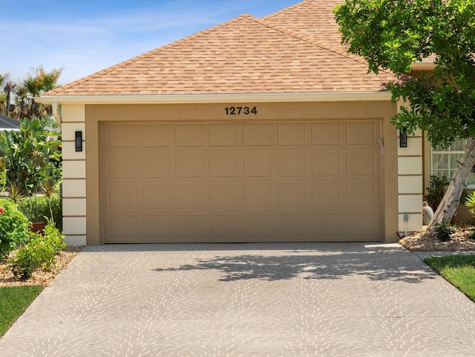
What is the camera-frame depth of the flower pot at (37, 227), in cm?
1429.7
